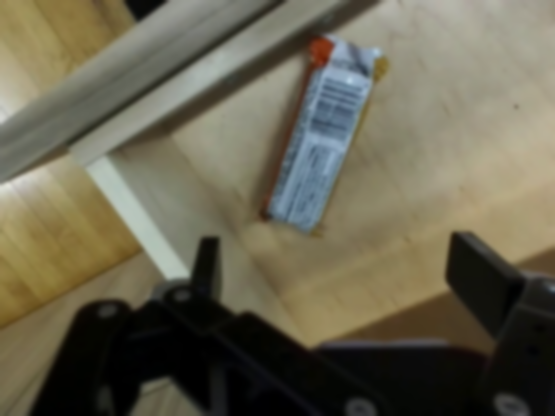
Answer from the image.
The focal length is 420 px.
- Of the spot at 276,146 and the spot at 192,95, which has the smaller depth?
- The spot at 192,95.
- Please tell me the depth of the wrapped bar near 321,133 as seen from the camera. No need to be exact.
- 25 cm.
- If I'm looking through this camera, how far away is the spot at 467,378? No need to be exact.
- 9 cm.
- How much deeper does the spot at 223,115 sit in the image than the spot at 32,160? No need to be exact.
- 10 cm.
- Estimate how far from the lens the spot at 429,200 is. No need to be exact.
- 29 cm.
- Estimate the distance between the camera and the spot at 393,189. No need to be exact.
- 29 cm.
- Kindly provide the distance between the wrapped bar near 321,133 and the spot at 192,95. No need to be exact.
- 10 cm.
